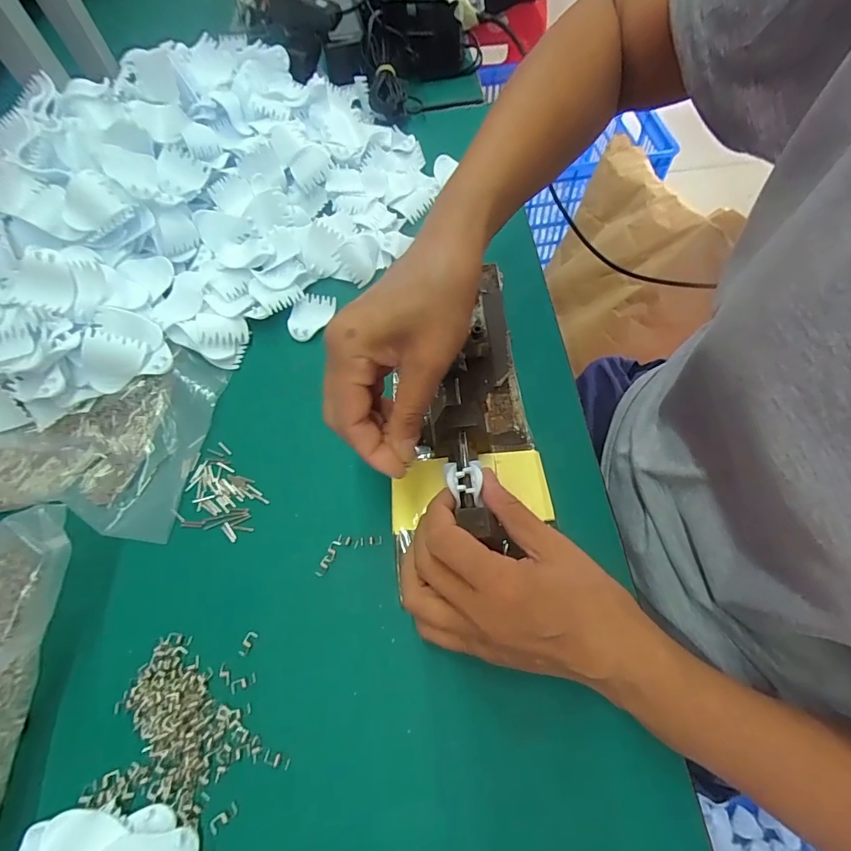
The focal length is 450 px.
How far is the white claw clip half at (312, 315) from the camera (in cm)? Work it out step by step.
Edge pixels: (290, 336), (334, 297)
Real size ≈ 5.2 cm
Apparent size = √((334 - 290)² + (336 - 297)²) = 59 px
Depth = focal length × real size / apparent size = 450 × 5.2 / 59 = 39.7 cm
